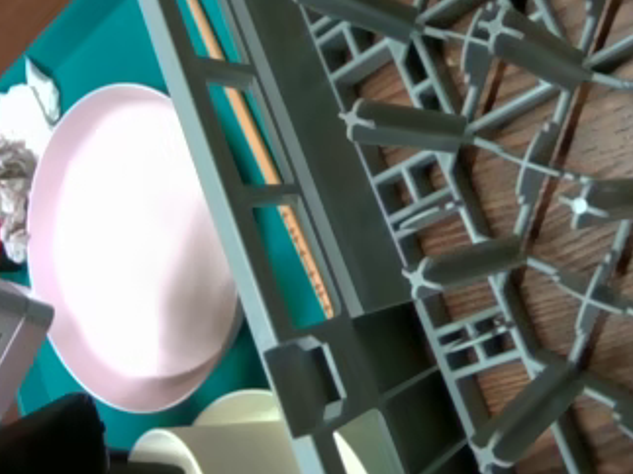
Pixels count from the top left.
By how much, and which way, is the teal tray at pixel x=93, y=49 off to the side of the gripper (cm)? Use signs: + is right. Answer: -20.0
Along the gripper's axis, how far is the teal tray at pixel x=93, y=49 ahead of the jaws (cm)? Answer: 33.1
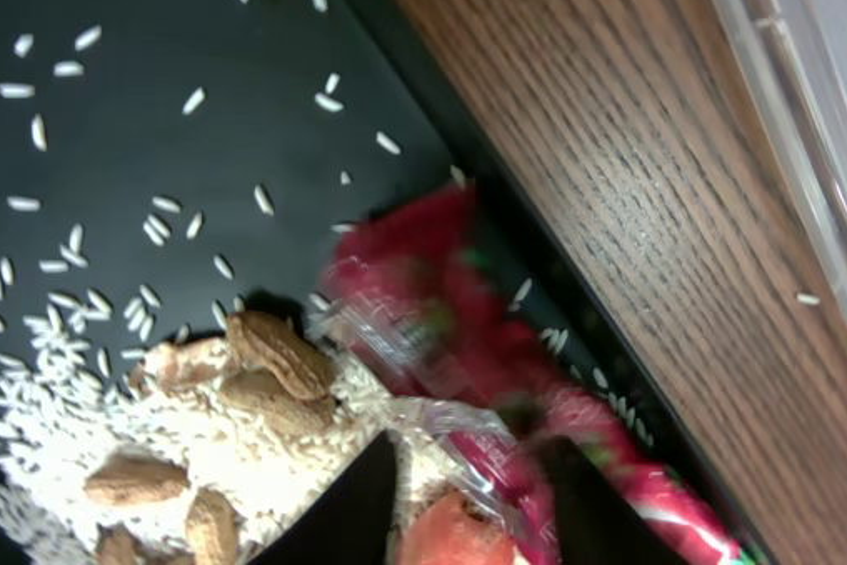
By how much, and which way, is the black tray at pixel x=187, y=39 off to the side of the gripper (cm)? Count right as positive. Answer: -6.2
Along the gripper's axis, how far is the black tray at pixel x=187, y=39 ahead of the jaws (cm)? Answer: 5.6
